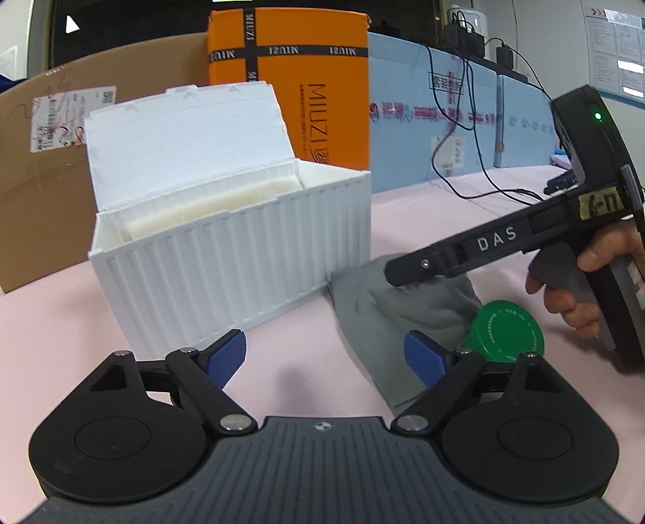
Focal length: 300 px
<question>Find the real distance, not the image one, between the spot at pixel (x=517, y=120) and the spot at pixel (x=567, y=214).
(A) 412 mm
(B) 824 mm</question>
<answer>(B) 824 mm</answer>
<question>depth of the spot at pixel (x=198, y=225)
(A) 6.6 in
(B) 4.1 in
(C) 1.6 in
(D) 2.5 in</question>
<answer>(A) 6.6 in</answer>
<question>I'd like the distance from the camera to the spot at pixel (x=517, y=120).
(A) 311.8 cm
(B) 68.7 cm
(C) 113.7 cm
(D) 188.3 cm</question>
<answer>(B) 68.7 cm</answer>
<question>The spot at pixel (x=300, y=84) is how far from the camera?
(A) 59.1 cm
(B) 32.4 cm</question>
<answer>(B) 32.4 cm</answer>
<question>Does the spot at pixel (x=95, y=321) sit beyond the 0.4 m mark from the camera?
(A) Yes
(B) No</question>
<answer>(B) No</answer>
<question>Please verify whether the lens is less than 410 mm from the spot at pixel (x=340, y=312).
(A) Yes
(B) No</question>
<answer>(A) Yes</answer>
